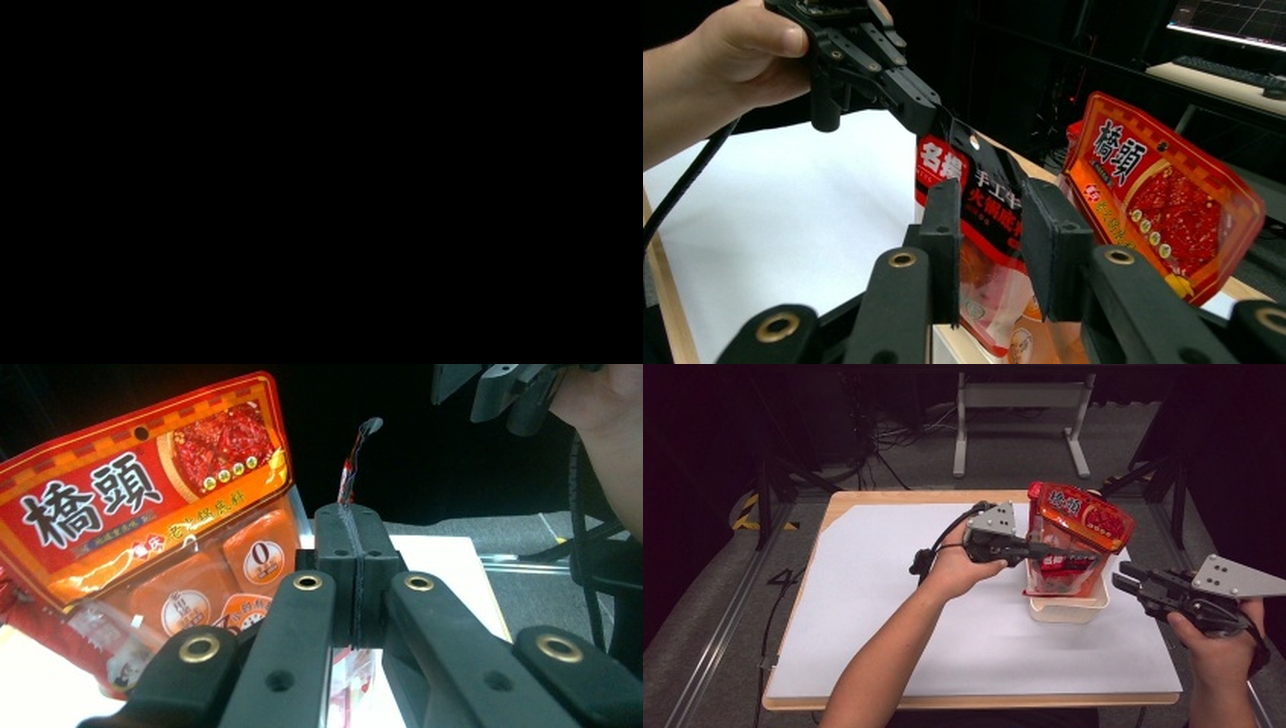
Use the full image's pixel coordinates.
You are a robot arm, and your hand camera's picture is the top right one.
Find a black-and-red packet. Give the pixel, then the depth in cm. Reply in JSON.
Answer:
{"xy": [982, 188], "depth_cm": 19.0}

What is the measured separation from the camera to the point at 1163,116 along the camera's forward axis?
184.0 cm

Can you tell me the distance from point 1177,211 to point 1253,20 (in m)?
1.64

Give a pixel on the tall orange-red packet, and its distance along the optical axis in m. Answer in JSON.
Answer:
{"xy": [1167, 198], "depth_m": 0.201}

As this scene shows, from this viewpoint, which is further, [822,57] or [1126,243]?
[1126,243]

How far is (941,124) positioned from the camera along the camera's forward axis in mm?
195

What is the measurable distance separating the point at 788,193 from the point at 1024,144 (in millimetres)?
1568

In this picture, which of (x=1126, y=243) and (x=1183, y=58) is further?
(x=1183, y=58)

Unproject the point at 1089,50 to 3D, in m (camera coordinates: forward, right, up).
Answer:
(2.006, 0.775, 0.812)

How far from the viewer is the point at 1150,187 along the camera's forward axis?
8.54 inches

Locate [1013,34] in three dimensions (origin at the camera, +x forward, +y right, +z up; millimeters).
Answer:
(1387, 214, 631)

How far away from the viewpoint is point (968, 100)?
1764mm

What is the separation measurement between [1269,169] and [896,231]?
194.2cm

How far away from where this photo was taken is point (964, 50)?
62.90 inches

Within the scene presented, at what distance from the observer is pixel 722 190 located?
455 millimetres

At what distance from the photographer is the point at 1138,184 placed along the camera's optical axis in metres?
0.23

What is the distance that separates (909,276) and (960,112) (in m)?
1.77

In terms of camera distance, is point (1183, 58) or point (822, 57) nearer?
point (822, 57)

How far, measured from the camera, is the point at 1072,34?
197.2 cm
